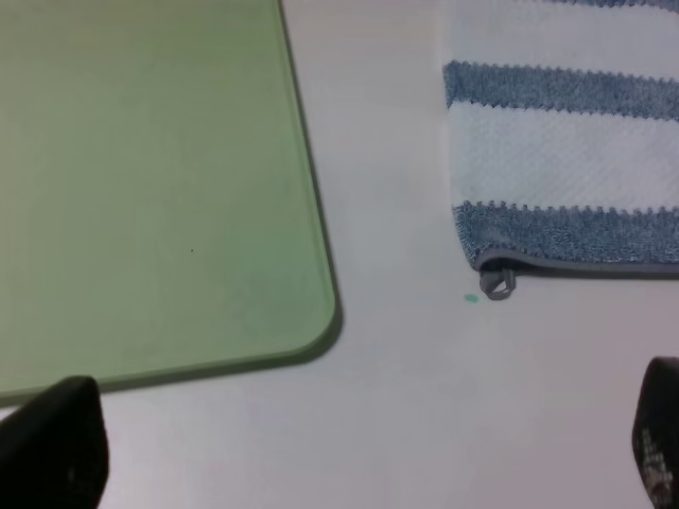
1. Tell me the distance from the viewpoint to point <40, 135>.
Roughly 0.468 m.
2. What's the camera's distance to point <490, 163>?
Roughly 0.455 m.
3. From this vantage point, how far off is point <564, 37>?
Roughly 0.528 m.
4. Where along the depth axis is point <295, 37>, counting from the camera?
Roughly 0.535 m.
